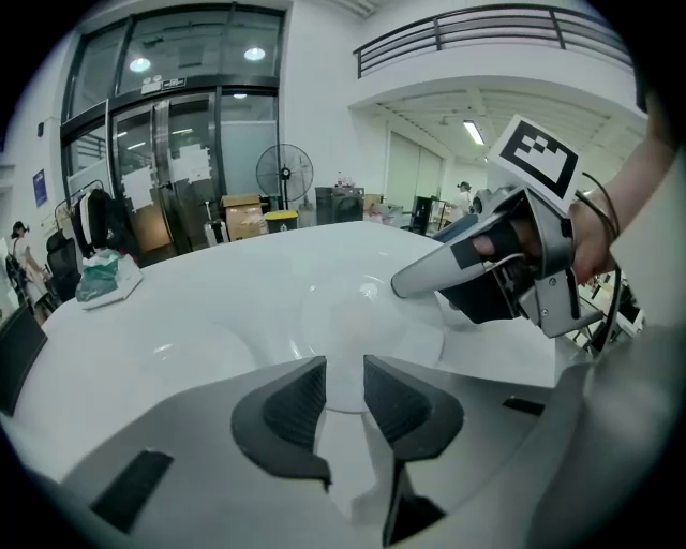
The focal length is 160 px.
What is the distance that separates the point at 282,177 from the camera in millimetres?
1917

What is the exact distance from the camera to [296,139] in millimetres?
1946

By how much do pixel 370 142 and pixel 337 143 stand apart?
2.649ft

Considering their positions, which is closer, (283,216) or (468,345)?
(468,345)

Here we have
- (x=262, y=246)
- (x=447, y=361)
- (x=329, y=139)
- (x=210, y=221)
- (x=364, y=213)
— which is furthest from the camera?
(x=364, y=213)

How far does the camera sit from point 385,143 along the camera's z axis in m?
2.817

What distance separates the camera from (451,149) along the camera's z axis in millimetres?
3828

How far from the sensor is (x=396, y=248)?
13.99 inches

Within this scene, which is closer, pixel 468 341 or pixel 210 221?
pixel 468 341

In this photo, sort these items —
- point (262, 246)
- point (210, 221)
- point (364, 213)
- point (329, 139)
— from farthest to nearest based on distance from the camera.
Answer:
point (364, 213)
point (329, 139)
point (210, 221)
point (262, 246)

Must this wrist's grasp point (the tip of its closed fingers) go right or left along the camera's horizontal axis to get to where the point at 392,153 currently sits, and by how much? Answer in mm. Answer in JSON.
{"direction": "right", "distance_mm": 1145}

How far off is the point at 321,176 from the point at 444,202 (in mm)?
3177

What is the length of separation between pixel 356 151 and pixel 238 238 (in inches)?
100.68

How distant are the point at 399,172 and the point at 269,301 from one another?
4.390 metres

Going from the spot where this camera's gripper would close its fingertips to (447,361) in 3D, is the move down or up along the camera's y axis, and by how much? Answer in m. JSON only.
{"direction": "down", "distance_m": 0.023}

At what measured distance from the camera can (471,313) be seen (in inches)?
5.31

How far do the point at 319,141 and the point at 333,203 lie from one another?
1.207 m

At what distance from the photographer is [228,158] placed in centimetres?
176.3

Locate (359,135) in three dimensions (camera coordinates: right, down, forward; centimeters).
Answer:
(32.5, -265.0, 243.6)

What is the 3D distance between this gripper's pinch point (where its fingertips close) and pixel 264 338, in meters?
0.088

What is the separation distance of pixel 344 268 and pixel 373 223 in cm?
38.4

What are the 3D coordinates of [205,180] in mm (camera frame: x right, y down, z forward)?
(-1965, -1392, 1697)

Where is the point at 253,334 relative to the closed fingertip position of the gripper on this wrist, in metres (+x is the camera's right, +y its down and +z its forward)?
(-0.096, 0.003, 0.033)

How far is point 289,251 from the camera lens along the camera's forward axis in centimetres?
32.4

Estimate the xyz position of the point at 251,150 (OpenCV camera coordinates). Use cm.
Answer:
(-138.8, -194.2, 190.1)

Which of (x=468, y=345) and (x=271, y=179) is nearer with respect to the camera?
(x=468, y=345)

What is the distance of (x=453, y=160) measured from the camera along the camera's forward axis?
428.2 cm
